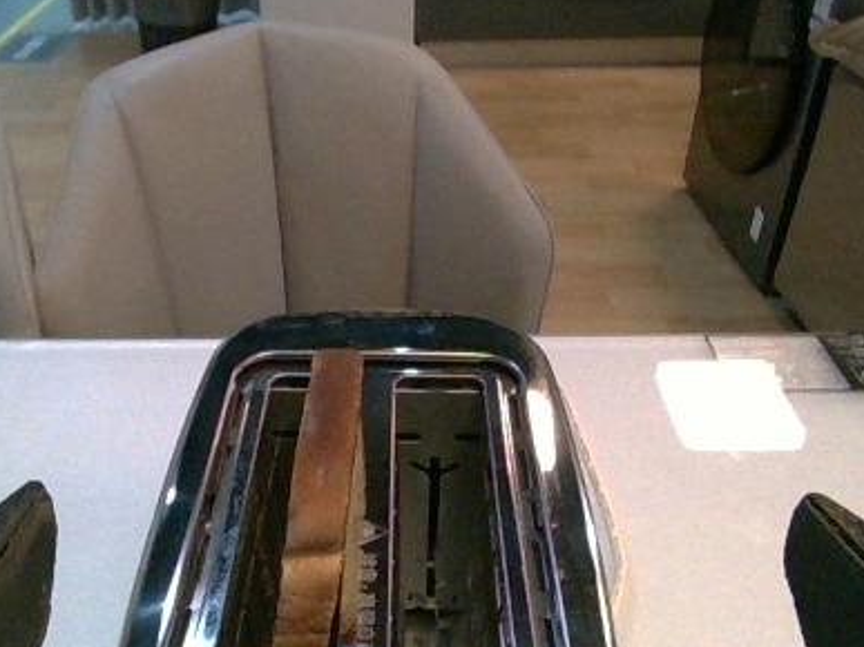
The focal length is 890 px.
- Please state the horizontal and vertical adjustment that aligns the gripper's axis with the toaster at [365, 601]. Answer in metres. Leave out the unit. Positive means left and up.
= 0.002, -0.142
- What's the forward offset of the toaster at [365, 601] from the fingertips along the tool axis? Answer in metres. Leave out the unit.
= 0.118
